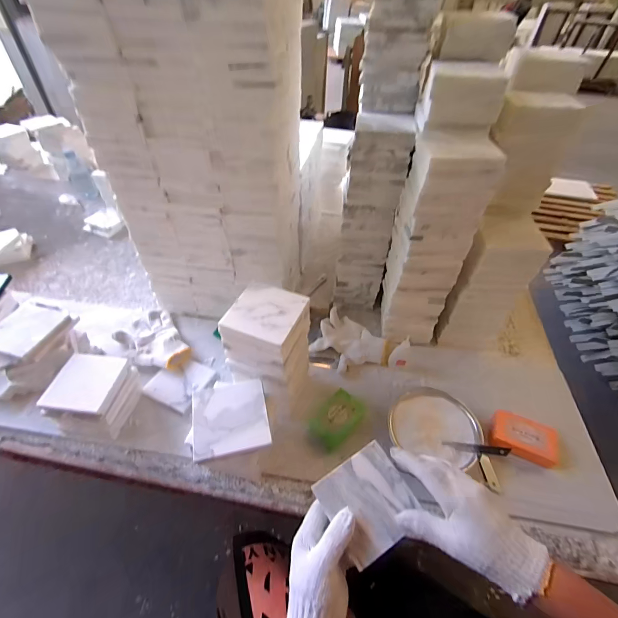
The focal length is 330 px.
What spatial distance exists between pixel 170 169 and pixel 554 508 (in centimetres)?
81.6

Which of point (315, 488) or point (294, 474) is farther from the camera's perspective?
point (294, 474)

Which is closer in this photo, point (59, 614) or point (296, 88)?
point (296, 88)

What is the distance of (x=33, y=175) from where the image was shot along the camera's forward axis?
4.355 feet

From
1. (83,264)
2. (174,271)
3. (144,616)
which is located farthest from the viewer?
(144,616)

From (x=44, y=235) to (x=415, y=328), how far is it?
1136 mm

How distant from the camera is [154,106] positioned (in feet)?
1.575

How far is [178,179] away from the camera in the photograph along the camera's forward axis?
55.9 cm

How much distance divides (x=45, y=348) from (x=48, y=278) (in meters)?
0.421

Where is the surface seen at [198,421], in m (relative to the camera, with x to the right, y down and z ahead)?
(-0.150, 0.154, 0.456)

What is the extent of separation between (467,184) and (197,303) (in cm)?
61.2

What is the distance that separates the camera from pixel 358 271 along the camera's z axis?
758mm

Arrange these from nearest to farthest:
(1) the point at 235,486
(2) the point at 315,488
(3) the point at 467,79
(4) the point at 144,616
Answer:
(2) the point at 315,488 → (3) the point at 467,79 → (1) the point at 235,486 → (4) the point at 144,616

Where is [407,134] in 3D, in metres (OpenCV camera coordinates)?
(0.160, -0.285, 0.544)

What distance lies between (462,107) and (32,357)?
78.9 cm

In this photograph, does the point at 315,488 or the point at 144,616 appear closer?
the point at 315,488

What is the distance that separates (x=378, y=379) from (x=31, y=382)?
643mm

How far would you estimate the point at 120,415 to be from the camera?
1.926 feet

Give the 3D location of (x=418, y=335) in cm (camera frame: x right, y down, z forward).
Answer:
(23.1, 5.7, 70.6)

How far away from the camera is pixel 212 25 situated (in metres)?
0.394

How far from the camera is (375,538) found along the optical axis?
38.7cm

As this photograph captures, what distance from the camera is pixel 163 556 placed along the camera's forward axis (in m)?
1.149

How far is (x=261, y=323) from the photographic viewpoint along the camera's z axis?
475 mm
